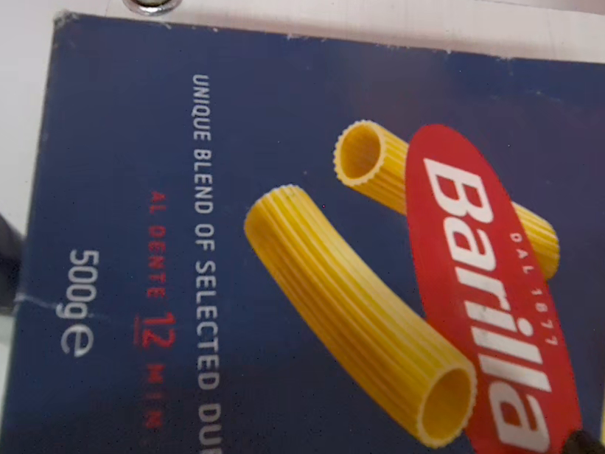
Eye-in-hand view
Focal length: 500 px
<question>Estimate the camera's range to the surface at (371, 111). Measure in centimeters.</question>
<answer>It's about 13.1 centimeters away.</answer>
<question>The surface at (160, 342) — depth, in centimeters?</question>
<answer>Roughly 9.2 centimeters from the viewpoint.</answer>
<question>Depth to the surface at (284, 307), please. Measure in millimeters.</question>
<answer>I'd estimate 101 millimeters.</answer>
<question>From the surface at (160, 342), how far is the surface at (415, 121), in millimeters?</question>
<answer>It's about 85 millimeters.</answer>
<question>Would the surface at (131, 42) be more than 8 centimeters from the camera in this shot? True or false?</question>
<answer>True</answer>
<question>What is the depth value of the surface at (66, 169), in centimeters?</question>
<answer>About 10.2 centimeters from the camera.</answer>
